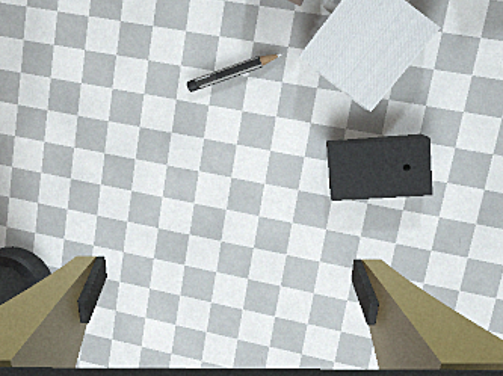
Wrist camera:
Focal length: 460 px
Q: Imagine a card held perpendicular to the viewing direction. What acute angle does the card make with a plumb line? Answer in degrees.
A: 76
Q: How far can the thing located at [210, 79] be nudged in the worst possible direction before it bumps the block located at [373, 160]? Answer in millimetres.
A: 87
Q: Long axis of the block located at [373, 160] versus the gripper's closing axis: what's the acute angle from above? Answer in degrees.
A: 6
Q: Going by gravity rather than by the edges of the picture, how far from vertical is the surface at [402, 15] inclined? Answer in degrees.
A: 90
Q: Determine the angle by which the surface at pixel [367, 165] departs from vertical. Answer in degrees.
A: 90
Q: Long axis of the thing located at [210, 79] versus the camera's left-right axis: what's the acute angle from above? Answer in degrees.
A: 19
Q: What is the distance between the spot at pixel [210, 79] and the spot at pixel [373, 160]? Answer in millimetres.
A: 160
